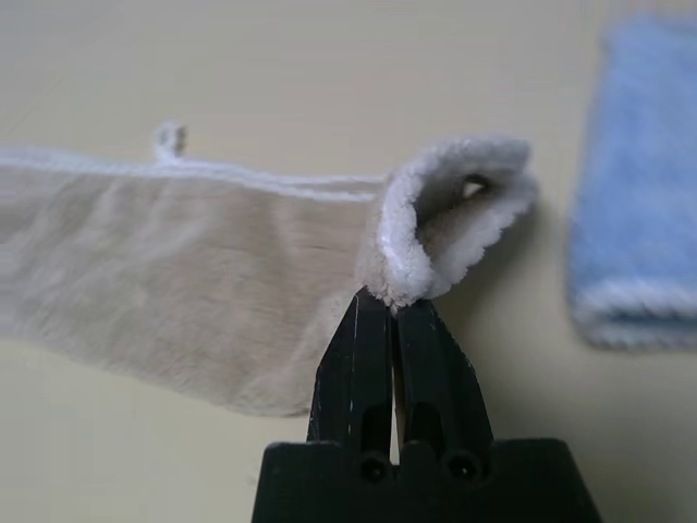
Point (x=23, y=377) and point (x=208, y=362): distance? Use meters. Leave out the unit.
0.111
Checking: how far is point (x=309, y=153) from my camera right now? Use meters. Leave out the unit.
0.257
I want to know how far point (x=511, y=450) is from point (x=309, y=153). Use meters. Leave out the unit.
0.218
